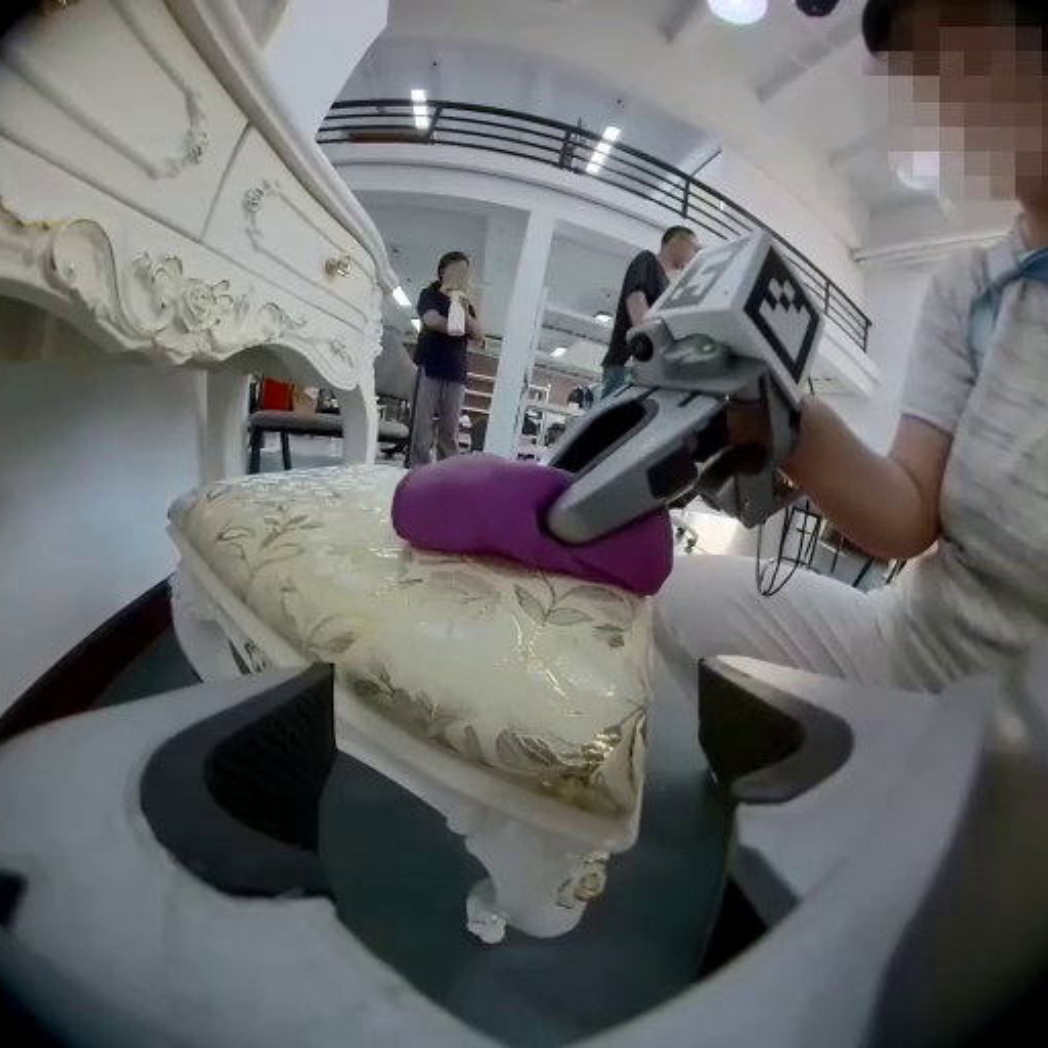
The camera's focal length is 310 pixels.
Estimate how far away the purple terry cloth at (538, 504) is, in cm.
14.9
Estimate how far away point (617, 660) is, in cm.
10.5
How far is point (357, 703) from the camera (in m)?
0.087
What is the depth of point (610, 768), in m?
0.073
